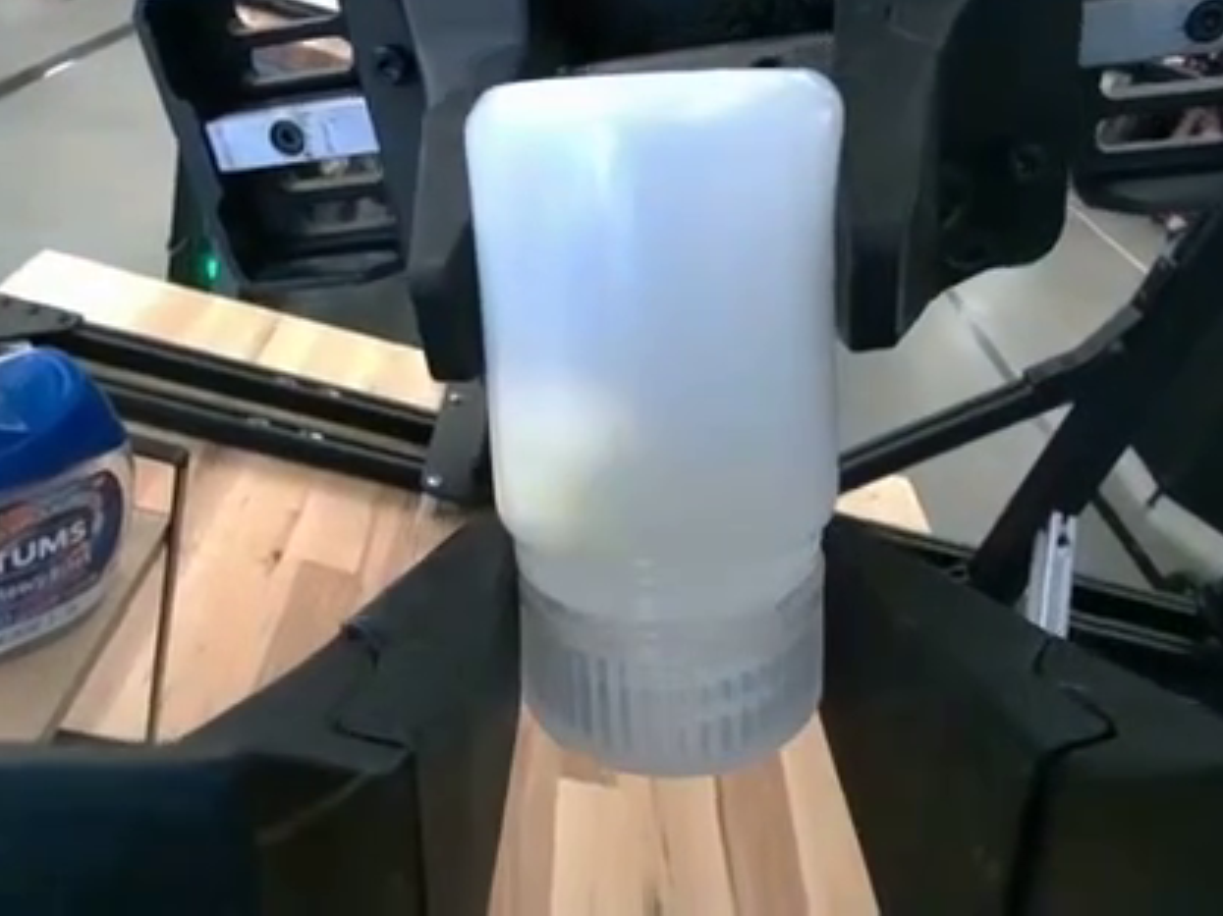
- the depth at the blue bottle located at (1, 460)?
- 0.263 m
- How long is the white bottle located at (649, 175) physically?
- 0.070 m
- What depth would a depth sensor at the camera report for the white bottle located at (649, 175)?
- 0.081 m
